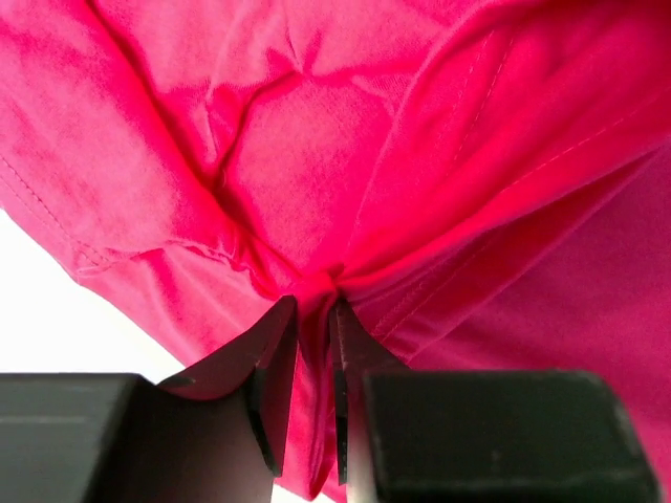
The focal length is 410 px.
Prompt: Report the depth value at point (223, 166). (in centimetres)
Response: 14.4 centimetres

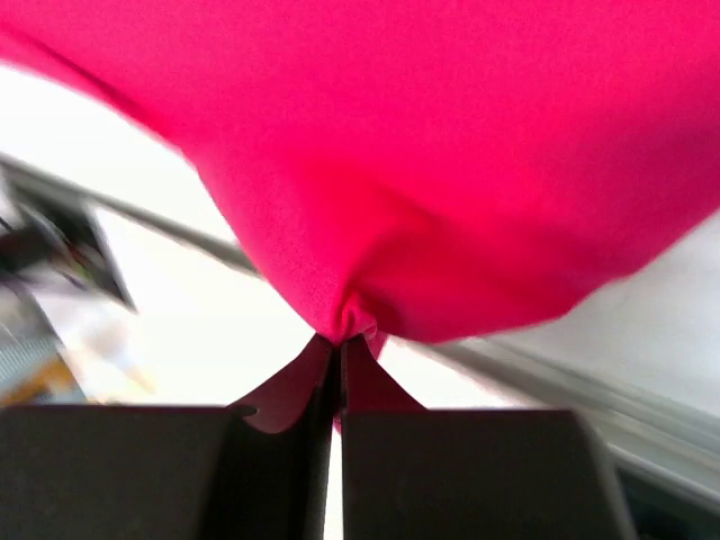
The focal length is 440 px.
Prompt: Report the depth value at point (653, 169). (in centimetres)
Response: 13.9 centimetres

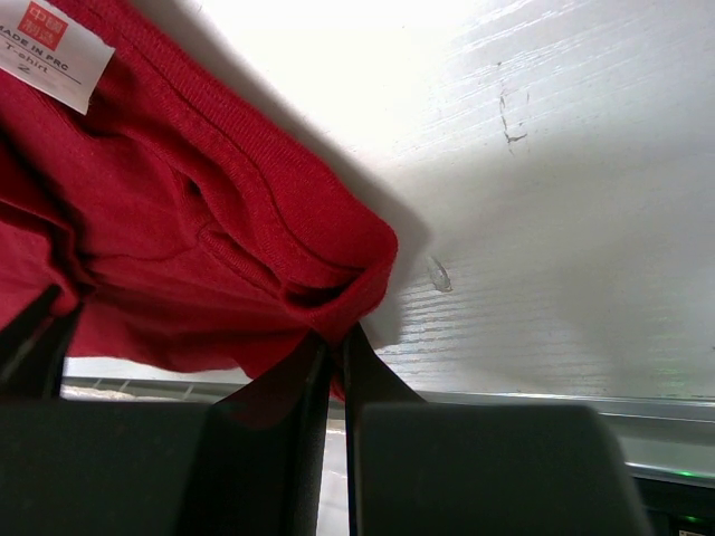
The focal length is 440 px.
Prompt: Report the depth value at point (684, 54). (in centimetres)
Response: 6.2 centimetres

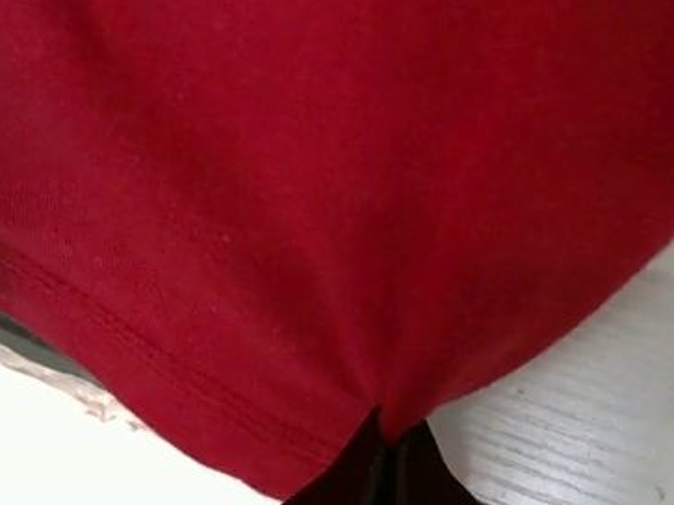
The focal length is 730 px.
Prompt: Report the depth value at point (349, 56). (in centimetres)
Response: 10.4 centimetres

